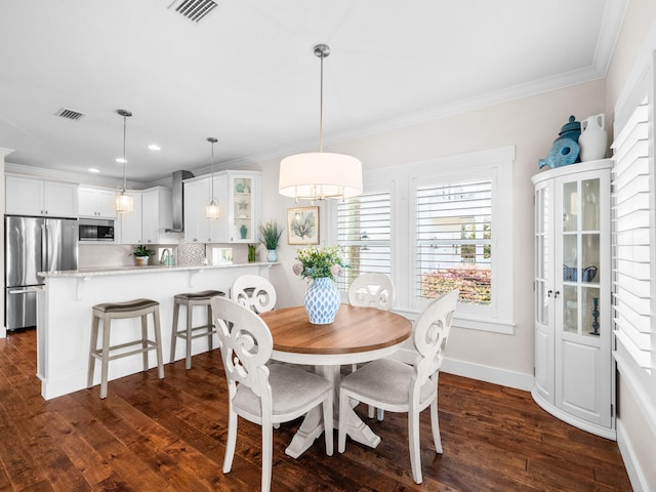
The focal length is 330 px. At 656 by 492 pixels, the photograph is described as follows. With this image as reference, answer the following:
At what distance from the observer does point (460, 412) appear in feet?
8.16

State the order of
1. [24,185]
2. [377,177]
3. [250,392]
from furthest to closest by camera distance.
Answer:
[24,185]
[377,177]
[250,392]

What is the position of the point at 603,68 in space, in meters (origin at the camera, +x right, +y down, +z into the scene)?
(2.01, -1.30, 2.42)

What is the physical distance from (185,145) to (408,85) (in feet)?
10.0

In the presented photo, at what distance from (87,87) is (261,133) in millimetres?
1705

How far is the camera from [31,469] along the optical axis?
6.10 feet

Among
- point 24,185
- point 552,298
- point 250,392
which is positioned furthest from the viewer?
point 24,185

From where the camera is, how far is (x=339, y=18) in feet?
6.43

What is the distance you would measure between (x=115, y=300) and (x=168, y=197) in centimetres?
356

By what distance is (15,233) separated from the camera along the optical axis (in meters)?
4.77

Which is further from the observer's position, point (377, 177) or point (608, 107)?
point (377, 177)

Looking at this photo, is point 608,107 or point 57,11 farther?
point 608,107

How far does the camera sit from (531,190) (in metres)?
2.78

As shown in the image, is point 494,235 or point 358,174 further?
point 494,235

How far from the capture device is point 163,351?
3.53 m

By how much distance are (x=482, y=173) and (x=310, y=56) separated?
1.81m

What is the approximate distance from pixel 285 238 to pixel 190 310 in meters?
1.64

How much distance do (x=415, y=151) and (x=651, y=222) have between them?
2.30 metres

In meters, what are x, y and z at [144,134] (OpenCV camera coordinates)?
(-2.21, -1.34, 3.98)

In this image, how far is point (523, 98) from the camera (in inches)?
111

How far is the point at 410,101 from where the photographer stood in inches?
122

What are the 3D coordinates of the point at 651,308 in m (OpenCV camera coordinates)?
(1.33, 0.26, 1.37)

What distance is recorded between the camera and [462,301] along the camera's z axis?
3.15 m
